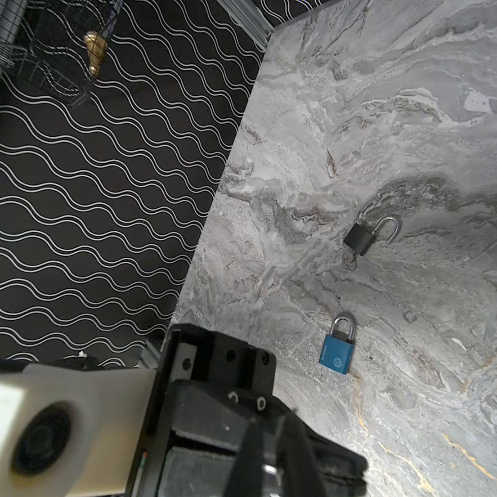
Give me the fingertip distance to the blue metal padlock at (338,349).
about 11.0 in

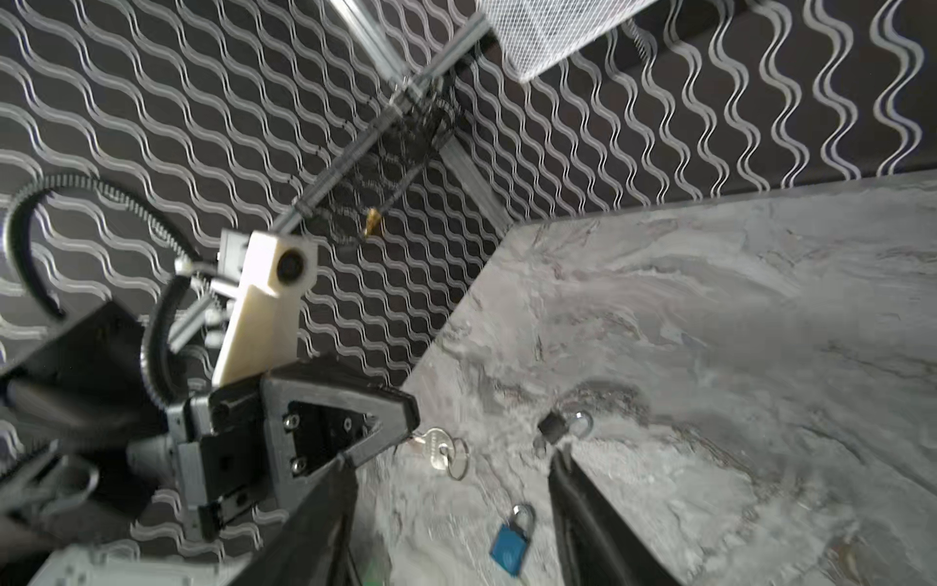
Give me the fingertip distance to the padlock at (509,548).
about 13.9 in

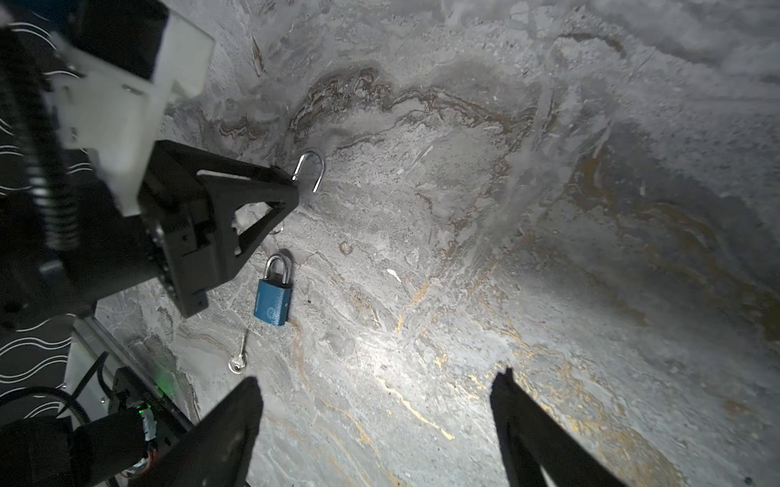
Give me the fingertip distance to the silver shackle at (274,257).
about 7.9 in

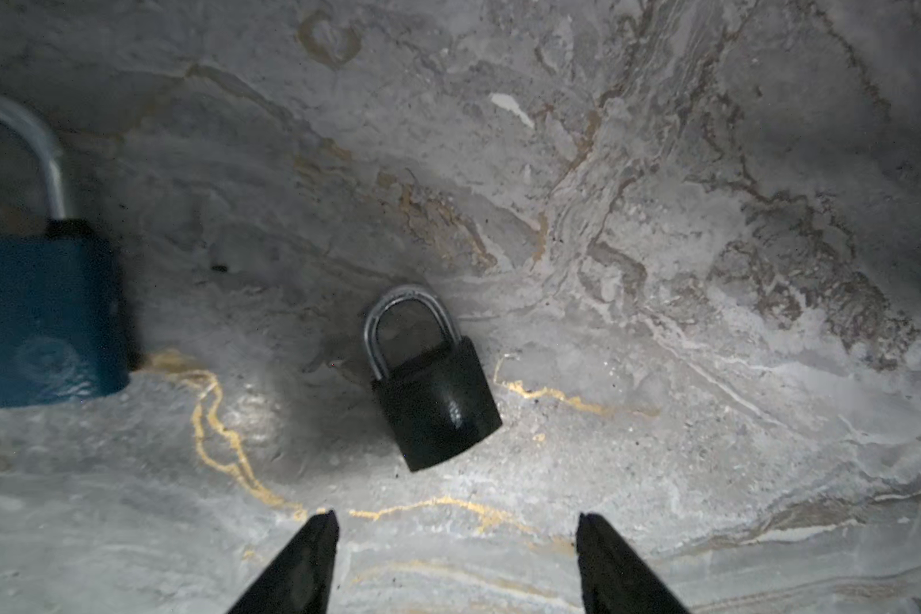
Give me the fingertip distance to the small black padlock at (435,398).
about 1.3 in

